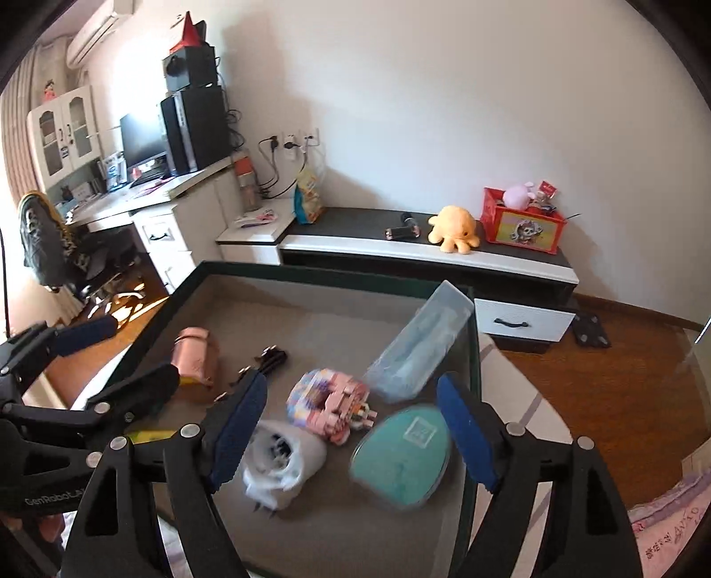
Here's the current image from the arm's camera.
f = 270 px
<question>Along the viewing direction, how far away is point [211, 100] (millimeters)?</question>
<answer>805 millimeters</answer>
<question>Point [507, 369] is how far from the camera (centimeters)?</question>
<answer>21.4 centimeters</answer>
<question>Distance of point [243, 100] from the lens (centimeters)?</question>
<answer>93.2 centimeters</answer>
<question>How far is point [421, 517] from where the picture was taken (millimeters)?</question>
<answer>133 millimeters</answer>
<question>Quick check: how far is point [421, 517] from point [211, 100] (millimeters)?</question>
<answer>1362 millimeters</answer>
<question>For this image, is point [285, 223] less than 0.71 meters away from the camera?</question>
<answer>No</answer>
